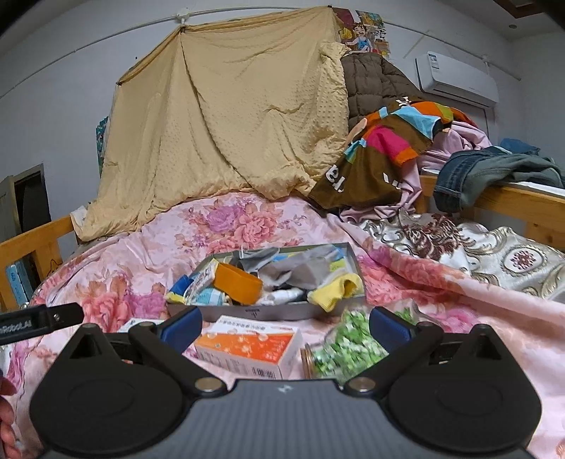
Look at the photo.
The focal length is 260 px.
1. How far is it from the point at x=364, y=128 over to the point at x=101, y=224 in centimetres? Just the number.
98.2
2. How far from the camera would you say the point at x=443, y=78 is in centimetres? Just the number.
121.9
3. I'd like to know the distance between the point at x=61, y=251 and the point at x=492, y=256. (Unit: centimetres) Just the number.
204.8
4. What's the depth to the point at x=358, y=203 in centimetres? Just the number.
71.9
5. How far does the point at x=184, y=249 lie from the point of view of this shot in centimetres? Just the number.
74.0
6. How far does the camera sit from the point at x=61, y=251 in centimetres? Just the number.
125.5
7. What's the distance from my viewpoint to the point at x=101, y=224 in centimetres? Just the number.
74.8
